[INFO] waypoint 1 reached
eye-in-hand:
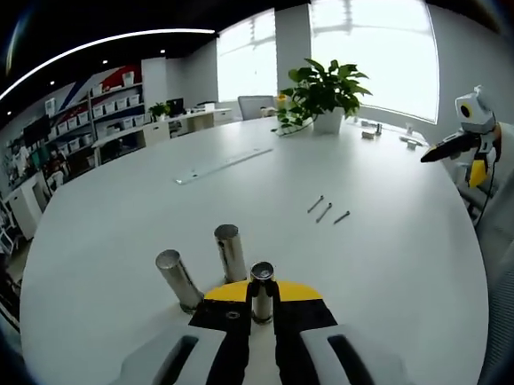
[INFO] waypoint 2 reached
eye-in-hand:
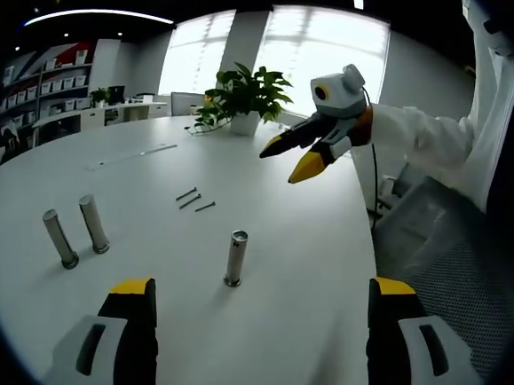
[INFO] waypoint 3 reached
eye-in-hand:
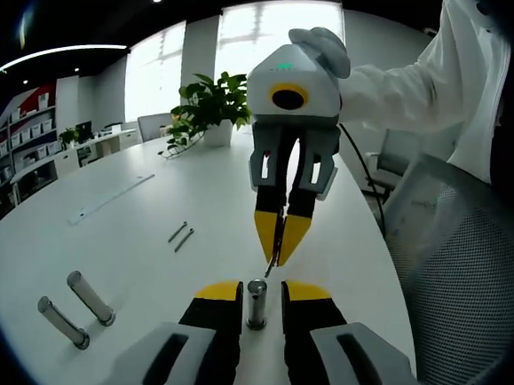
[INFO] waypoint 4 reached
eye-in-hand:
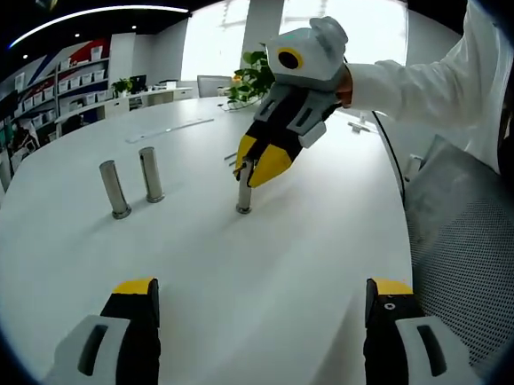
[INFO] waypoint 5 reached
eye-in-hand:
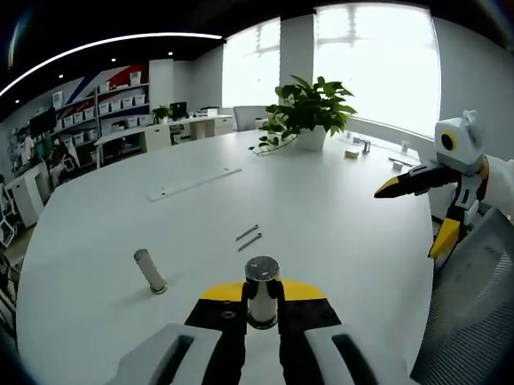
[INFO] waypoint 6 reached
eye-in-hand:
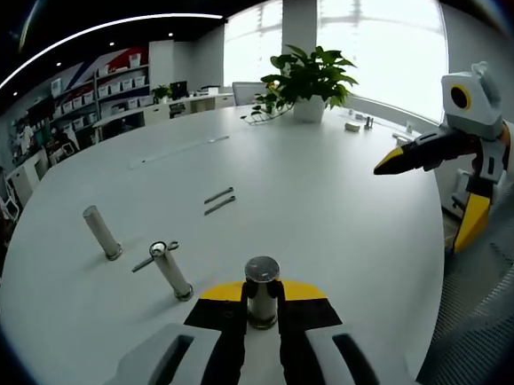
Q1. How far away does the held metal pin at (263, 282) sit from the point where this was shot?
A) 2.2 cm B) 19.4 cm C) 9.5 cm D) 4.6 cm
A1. C

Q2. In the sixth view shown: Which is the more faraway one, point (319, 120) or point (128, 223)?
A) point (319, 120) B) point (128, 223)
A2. A

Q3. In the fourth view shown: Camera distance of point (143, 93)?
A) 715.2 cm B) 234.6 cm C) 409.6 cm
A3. B

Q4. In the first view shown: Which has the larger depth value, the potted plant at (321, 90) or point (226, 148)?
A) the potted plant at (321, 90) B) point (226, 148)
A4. A

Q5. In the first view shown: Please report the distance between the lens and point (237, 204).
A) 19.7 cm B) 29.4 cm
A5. B

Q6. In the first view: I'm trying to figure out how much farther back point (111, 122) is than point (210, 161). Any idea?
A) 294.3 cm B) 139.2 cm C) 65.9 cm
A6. A

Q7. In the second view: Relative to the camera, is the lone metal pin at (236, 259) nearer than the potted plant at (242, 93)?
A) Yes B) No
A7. A

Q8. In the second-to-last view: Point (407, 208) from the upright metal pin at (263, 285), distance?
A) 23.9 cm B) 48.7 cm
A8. B

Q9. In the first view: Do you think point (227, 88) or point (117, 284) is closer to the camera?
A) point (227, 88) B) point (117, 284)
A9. B

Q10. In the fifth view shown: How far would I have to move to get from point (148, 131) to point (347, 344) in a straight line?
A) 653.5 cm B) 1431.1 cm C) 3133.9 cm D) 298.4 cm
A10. D

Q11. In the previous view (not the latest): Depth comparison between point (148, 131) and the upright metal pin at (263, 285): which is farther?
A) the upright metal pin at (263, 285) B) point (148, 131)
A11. B

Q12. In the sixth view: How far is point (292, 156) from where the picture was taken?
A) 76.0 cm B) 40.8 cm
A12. B

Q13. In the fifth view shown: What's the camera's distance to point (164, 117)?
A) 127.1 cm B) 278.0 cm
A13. B

